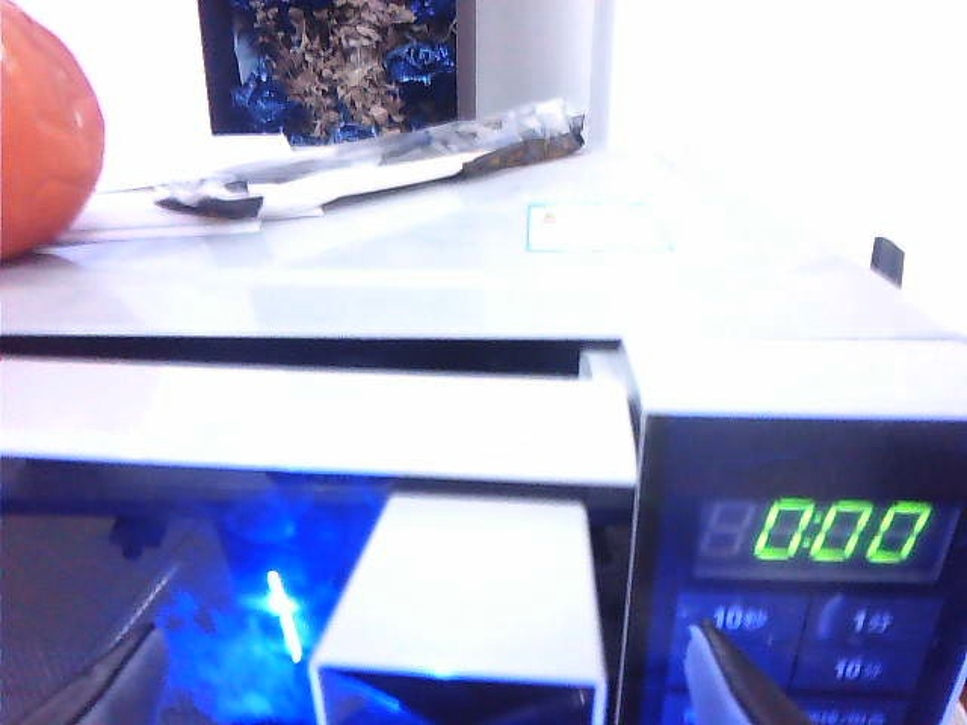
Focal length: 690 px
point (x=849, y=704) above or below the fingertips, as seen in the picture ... below
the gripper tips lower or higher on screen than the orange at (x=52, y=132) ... lower
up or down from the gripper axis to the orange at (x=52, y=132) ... up
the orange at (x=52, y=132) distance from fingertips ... 6.5 in
